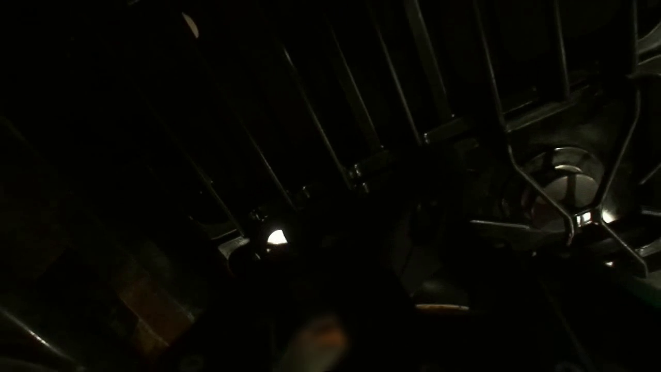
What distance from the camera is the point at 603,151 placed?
364mm

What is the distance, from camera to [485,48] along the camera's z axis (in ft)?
0.852

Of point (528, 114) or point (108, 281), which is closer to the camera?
point (528, 114)

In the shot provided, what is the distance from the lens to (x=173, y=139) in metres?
0.278

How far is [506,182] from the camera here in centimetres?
37.2

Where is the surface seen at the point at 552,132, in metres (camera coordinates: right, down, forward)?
(0.202, -0.051, 0.349)

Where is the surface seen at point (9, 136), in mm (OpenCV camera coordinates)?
(-258, -41, 303)

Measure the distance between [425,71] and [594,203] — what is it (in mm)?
193

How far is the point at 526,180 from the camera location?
1.037 ft

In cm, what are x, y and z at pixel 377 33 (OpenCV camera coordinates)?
(2.9, -10.2, 25.0)

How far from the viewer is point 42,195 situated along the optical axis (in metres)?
0.319

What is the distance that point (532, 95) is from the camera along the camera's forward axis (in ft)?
1.005

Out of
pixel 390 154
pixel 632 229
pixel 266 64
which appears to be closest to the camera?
pixel 266 64

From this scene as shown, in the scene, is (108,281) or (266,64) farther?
(108,281)

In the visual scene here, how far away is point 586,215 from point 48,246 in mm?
458

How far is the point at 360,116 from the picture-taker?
12.11 inches

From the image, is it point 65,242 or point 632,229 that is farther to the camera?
point 632,229

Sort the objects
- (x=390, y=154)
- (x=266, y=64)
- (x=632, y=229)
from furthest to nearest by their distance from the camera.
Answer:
(x=632, y=229) → (x=390, y=154) → (x=266, y=64)

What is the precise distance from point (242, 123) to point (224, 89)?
29 mm

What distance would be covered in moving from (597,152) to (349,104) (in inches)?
9.86

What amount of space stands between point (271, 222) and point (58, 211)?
18.4cm

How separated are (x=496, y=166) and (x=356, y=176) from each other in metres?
0.140

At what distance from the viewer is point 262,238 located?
13.81 inches
